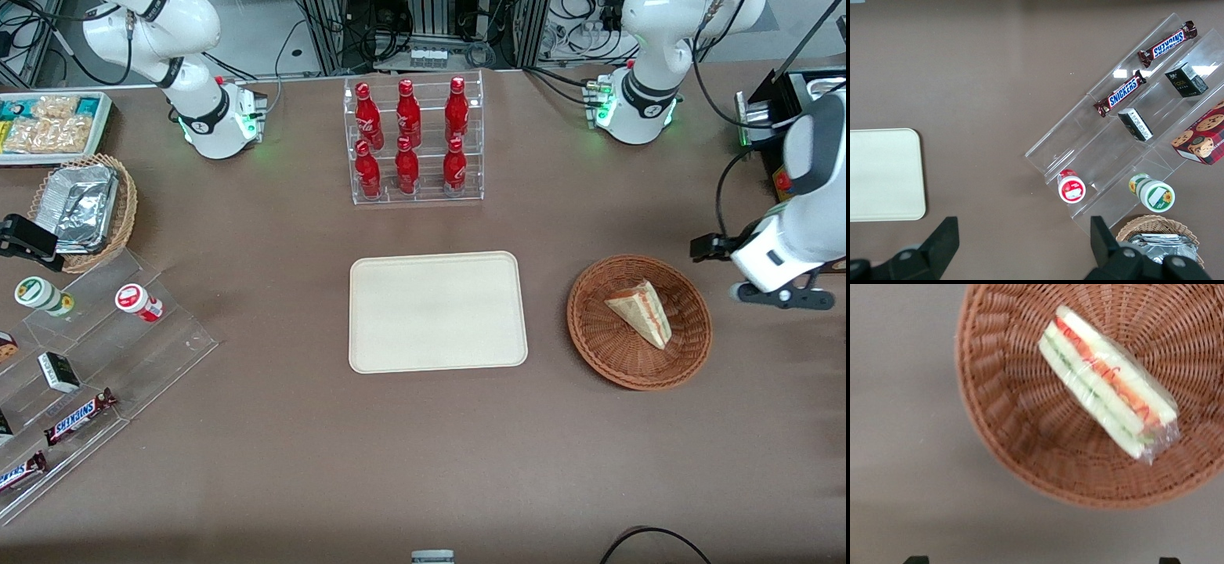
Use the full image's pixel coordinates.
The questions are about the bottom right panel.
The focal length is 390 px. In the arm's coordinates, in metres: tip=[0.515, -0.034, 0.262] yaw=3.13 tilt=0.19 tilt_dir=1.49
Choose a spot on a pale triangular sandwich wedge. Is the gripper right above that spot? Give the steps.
Pale triangular sandwich wedge: pixel (1108, 387)
Where the gripper would land: (1066, 403)
Offset right in the picture ≈ 0.038 m
Offset up in the picture ≈ 0.036 m
Picture right, in the arm's axes = (cos(yaw), sin(yaw)) = (cos(3.13), sin(3.13)) = (-1.000, 0.012)
Picture up, in the arm's axes = (-sin(yaw), cos(yaw)) = (-0.012, -1.000)
Move = offset right × picture right + offset up × picture up = 0.038 × (-1.000, 0.012) + 0.036 × (-0.012, -1.000) = (-0.038, -0.036) m
New position = tip + move = (0.515, -0.034) + (-0.038, -0.036) = (0.477, -0.070) m
Distance to move = √((-0.038)² + (-0.036)²) = 0.052 m
Lined up (within 0.02 m)? 0.052 ≥ 0.02, so no
